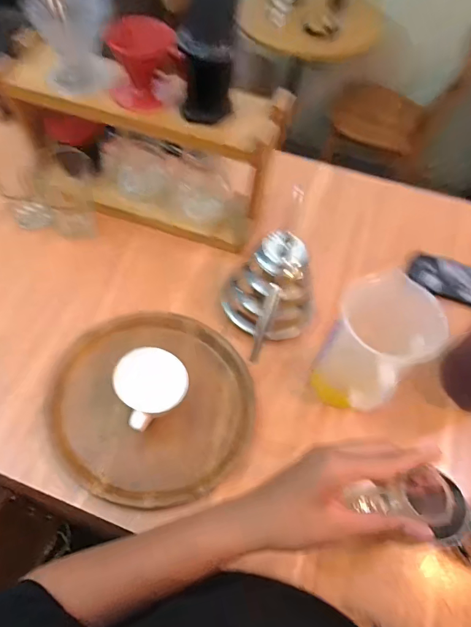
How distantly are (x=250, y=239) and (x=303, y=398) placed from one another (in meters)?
0.296

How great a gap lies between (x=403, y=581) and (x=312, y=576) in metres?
0.110

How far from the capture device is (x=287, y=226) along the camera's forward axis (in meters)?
0.760

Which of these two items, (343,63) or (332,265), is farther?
(343,63)

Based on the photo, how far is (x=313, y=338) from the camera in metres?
0.675

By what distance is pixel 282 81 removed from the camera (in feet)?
6.920

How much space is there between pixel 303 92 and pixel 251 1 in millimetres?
559

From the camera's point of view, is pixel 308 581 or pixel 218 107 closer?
pixel 308 581

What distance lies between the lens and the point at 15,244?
0.690 metres

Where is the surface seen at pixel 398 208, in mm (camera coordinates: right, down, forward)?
(314, -199, 912)

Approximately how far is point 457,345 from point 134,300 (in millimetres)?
507

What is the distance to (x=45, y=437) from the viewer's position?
0.509 meters

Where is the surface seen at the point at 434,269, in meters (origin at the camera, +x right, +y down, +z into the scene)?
(0.330, -0.065, 0.769)

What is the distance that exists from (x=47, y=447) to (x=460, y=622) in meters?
0.543

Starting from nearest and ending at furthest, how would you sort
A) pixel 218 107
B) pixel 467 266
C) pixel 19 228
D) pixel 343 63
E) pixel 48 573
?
pixel 48 573, pixel 218 107, pixel 19 228, pixel 467 266, pixel 343 63

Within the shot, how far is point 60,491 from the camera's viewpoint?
469 mm

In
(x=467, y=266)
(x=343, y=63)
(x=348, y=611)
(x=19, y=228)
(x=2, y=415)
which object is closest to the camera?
(x=348, y=611)

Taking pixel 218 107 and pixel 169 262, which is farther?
pixel 169 262

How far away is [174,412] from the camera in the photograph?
56.6cm

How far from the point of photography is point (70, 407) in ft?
1.765

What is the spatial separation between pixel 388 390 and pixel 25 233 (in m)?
0.625

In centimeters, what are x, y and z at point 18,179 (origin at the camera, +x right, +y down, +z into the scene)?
(-38.3, -23.2, 71.6)

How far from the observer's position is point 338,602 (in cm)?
45.9
